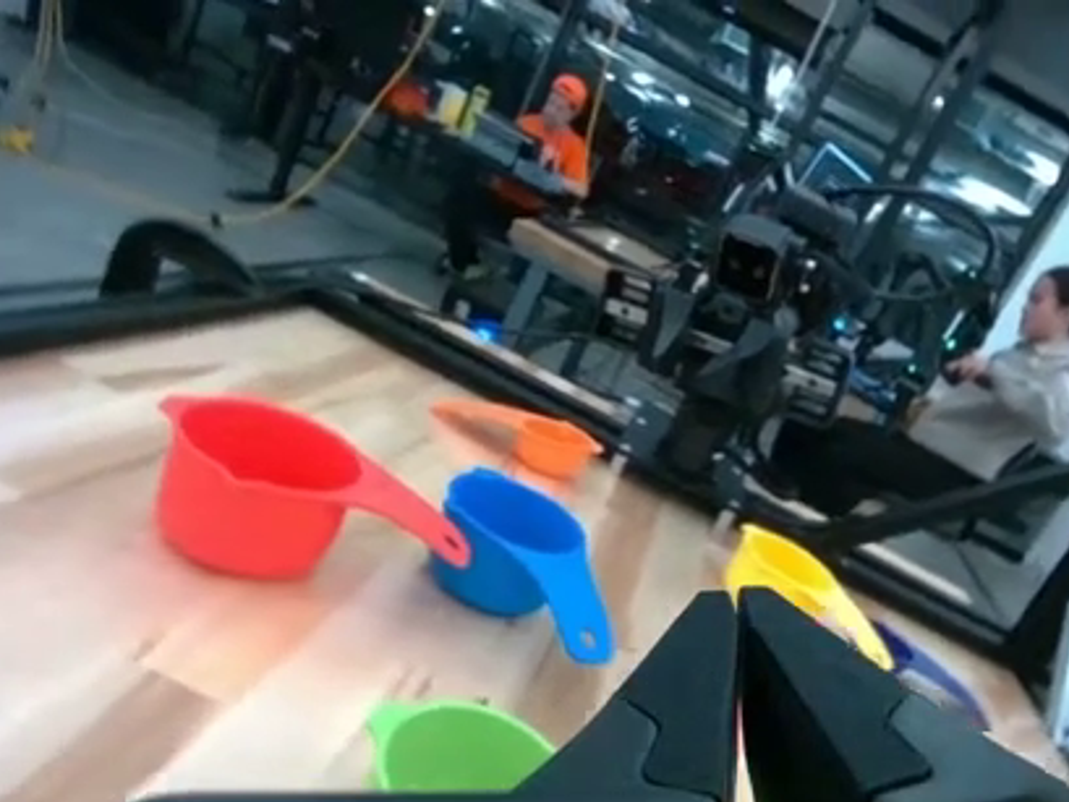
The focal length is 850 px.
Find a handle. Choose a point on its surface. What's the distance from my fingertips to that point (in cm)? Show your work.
Where the fingertips would meet: pixel (734, 627), depth ≈ 11.0 cm
Handle: pixel (377, 495), depth ≈ 40.8 cm
Ahead = object depth − fingertip depth = 40.8 − 11.0 = 29.8 cm
Right of the fingertips ≈ -14.4 cm
Down from the fingertips ≈ -1.2 cm
Total distance = √(ahead² + right² + down²) = √(29.8² + (-14.4)² + (-1.2)²) = 33.1 cm
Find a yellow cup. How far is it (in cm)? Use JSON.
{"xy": [772, 565], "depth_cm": 63.0}
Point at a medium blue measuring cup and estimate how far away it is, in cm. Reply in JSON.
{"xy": [524, 573], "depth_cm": 43.4}
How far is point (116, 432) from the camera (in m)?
0.431
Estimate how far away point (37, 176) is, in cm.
321.6
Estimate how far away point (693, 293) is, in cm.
58.7
